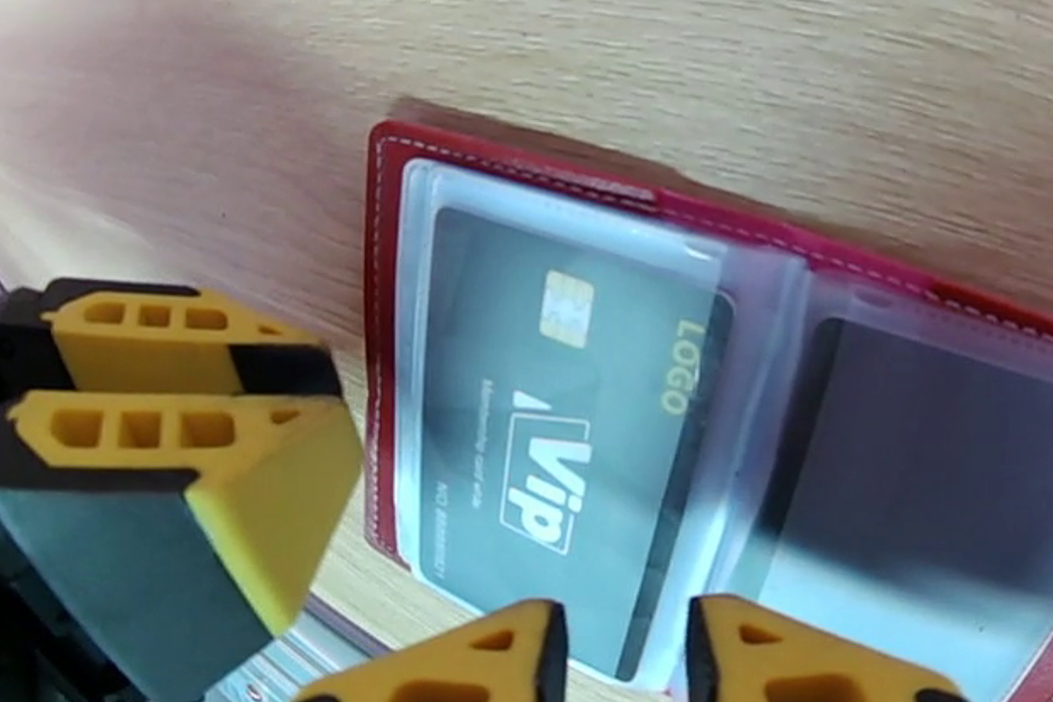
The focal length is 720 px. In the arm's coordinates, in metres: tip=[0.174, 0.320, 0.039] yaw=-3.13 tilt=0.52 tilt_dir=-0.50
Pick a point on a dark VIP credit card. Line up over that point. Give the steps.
Dark VIP credit card: pixel (570, 450)
Where the gripper would land: (704, 532)
Offset right in the image ~ -0.025 m
Offset up in the image ~ 0.011 m
Image right, in the arm's axes = (cos(yaw), sin(yaw)) = (cos(-3.13), sin(-3.13)) = (-1.000, -0.012)
Image up, in the arm's axes = (-sin(yaw), cos(yaw)) = (0.012, -1.000)
Move = offset right * image right + offset up * image up = -0.025 * (-1.000, -0.012) + 0.011 * (0.012, -1.000) = (0.025, -0.011) m
Target = tip + move = (0.174, 0.320) + (0.025, -0.011) = (0.199, 0.309) m
Length of the move = sqrt(0.025**2 + (-0.011)**2) = 0.027 m
Lined up to begin with (within 0.02 m)? 0.027 >= 0.02, so no
